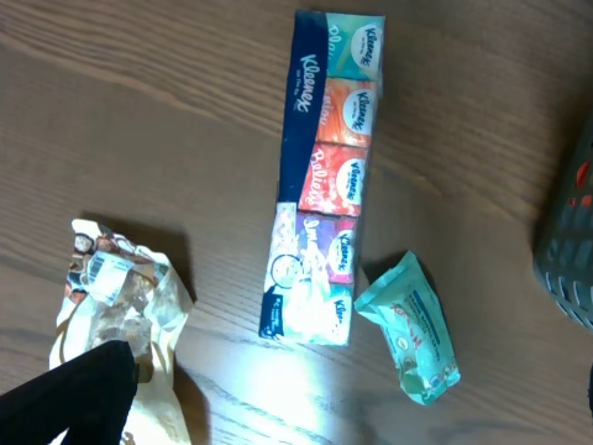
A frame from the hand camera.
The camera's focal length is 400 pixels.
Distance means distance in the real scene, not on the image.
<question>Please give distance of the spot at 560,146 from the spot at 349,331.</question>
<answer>27 cm</answer>
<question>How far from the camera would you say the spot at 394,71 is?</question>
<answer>37 cm</answer>
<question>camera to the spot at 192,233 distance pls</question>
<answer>39 cm</answer>
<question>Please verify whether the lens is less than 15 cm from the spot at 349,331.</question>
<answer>no</answer>
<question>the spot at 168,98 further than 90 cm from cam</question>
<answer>no</answer>
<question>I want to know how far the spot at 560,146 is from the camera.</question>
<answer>36 cm</answer>
